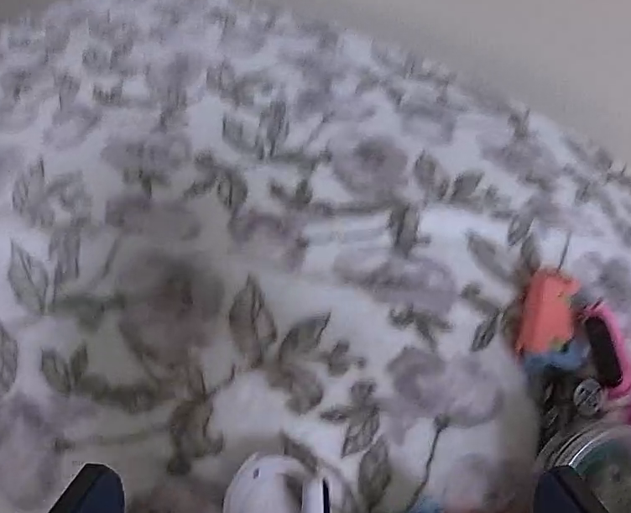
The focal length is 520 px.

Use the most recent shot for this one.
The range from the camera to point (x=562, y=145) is 441 mm.
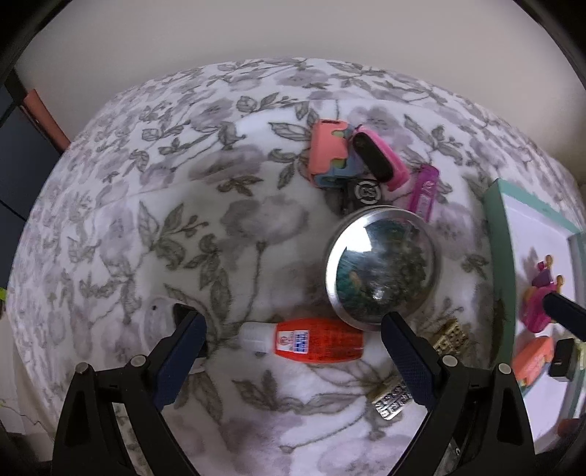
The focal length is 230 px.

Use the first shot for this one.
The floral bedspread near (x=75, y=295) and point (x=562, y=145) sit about 426 mm from each other.
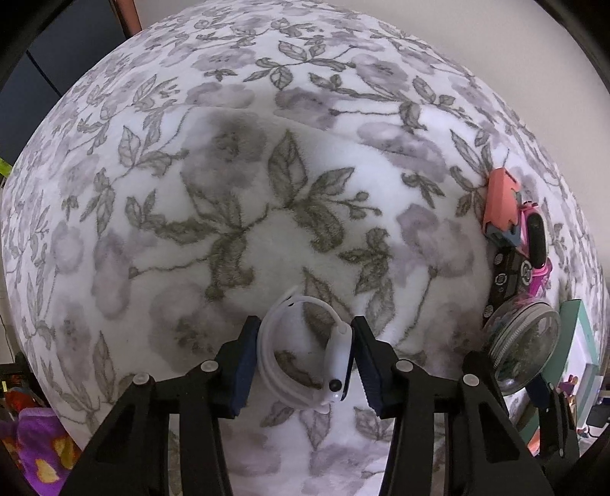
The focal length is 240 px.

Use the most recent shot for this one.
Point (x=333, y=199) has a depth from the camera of 141 mm.
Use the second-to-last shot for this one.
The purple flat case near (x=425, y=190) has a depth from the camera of 159 mm.
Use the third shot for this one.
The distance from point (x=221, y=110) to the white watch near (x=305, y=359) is 183 mm.
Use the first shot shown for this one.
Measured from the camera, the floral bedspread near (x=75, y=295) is 283 mm away.
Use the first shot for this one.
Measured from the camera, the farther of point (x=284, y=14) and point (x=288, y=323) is point (x=284, y=14).
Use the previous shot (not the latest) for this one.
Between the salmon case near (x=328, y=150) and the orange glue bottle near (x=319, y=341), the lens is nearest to the orange glue bottle.
